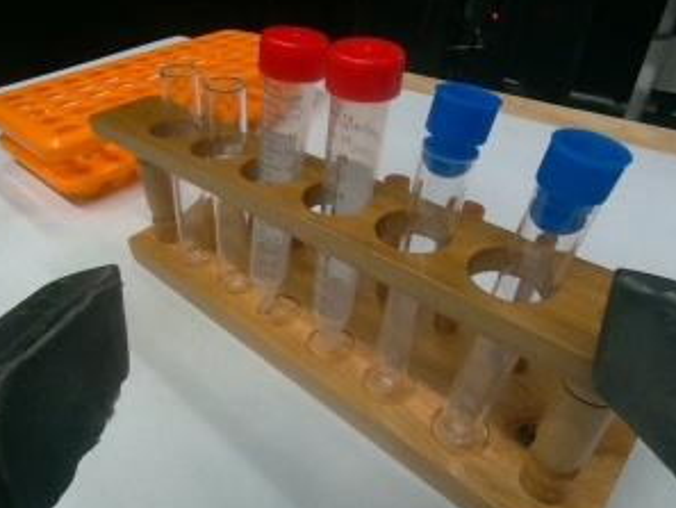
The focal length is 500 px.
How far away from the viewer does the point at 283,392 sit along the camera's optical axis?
0.203m

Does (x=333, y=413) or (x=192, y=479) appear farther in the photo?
(x=333, y=413)

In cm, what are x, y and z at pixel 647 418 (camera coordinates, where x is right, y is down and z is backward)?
(4.7, 2.5, -7.8)

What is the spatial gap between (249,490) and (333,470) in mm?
30

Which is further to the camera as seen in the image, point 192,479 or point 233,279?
point 233,279

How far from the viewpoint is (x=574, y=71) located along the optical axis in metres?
1.557

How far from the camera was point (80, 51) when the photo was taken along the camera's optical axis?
3.710 feet

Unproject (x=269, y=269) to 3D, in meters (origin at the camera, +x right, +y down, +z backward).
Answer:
(-0.028, 0.006, -0.200)

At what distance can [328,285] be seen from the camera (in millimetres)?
178

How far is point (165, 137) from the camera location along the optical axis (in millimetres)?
213

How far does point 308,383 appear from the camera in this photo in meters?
0.199

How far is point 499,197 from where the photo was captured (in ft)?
1.054

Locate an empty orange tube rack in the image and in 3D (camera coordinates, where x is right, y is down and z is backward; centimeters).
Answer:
(89,99), at (-17.7, -11.1, -34.3)

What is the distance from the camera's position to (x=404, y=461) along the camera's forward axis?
0.579ft

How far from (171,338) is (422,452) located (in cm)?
12.4

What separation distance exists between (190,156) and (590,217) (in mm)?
137

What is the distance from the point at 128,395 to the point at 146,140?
106 millimetres

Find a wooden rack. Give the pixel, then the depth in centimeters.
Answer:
(363,317), 21.4 centimeters

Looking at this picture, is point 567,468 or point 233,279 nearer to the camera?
point 567,468
